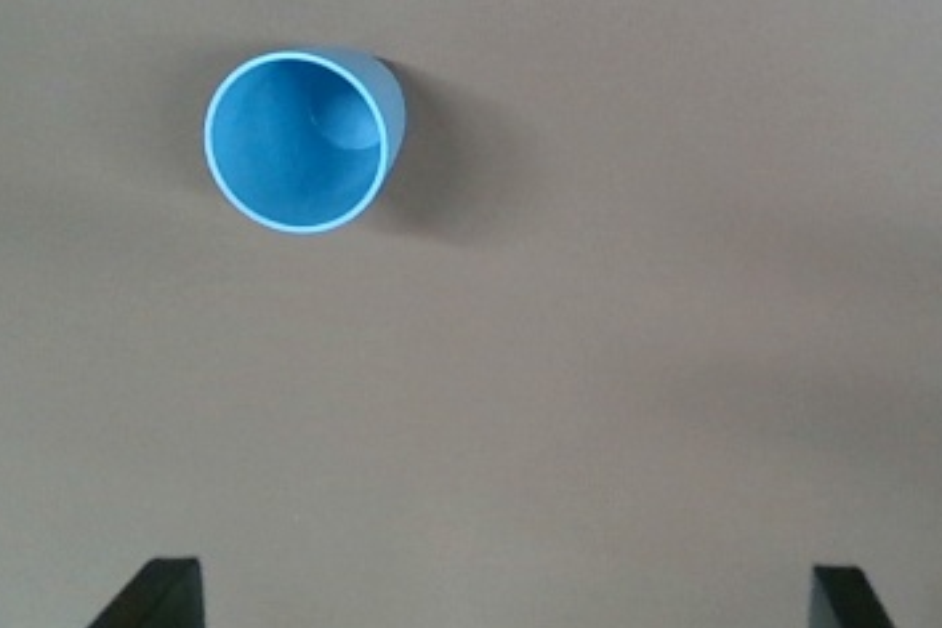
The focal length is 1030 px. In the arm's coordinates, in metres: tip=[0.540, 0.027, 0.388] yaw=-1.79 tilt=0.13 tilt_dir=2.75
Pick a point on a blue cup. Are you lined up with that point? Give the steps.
Blue cup: at (302, 123)
Spot straight below the gripper: (571, 148)
Offset right in the picture: about -0.135 m
Offset up in the picture: about 0.018 m
Picture right, in the arm's axes = (cos(yaw), sin(yaw)) = (cos(-1.79), sin(-1.79)) = (-0.217, -0.976)
Picture up, in the arm's axes = (-sin(yaw), cos(yaw)) = (0.976, -0.217)
Move = offset right * picture right + offset up * picture up = -0.135 * (-0.217, -0.976) + 0.018 * (0.976, -0.217) = (0.047, 0.128) m
New position = tip + move = (0.540, 0.027) + (0.047, 0.128) = (0.587, 0.155) m
Length of the move = sqrt(0.047^2 + 0.128^2) = 0.136 m
Lined up (within 0.02 m)? 0.136 >= 0.02, so no
